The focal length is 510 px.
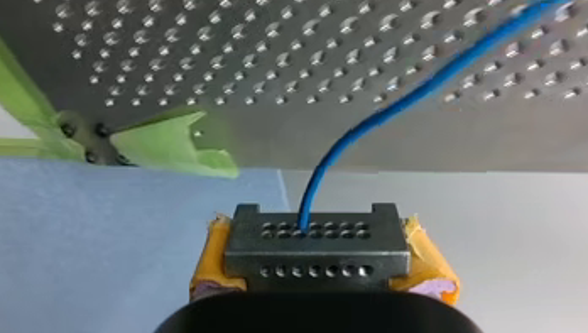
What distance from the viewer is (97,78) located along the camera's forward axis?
1.121 ft

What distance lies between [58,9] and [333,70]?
0.163 m

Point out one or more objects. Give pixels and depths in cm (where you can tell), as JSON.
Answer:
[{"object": "blue cable", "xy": [453, 68]}, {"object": "perforated table", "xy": [200, 26], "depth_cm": 28.4}]

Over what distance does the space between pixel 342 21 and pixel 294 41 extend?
32 millimetres

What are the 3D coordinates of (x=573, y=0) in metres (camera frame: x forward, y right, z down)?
(0.228, 0.126, -0.075)

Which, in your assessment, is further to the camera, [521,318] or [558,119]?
[521,318]

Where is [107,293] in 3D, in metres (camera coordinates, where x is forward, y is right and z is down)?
(0.572, -0.207, 0.141)

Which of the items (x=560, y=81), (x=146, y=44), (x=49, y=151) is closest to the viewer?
(x=560, y=81)

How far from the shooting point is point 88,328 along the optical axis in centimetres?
59.9

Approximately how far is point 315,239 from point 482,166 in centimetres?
24.2

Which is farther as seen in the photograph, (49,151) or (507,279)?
(507,279)

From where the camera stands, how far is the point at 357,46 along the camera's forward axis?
0.273 metres

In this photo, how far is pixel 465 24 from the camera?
0.249m

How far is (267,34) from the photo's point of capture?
279mm

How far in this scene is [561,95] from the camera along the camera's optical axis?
26.9 centimetres

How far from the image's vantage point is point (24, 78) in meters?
0.351

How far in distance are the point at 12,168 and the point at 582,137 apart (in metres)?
0.455

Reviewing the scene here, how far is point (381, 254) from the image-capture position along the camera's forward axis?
108 millimetres
